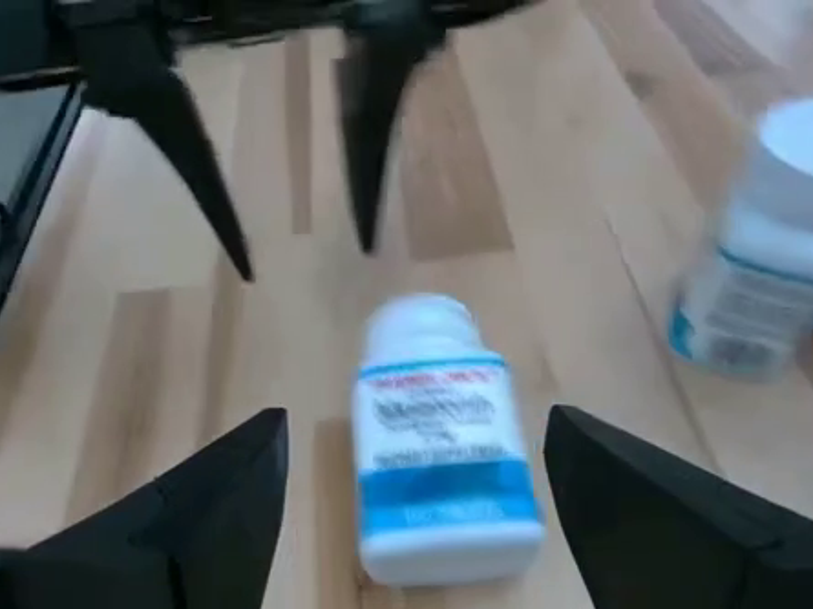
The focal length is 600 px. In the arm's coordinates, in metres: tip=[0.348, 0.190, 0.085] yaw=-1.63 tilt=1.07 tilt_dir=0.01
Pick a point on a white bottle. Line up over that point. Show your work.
White bottle: pixel (450, 511)
Going straight down, the gripper lands at: (434, 553)
Offset right in the image ≈ 0.006 m
Offset up in the image ≈ 0.008 m
Image right, in the arm's axes = (cos(yaw), sin(yaw)) = (cos(-1.63), sin(-1.63)) = (-0.059, -0.998)
Image up, in the arm's axes = (-sin(yaw), cos(yaw)) = (0.998, -0.059)
Move = offset right * image right + offset up * image up = 0.006 * (-0.059, -0.998) + 0.008 * (0.998, -0.059) = (0.008, -0.006) m
Target = tip + move = (0.348, 0.190) + (0.008, -0.006) = (0.356, 0.184) m
Length of the move = sqrt(0.008^2 + (-0.006)^2) = 0.010 m
Lined up to begin with (within 0.02 m)? 0.010 < 0.02, so yes
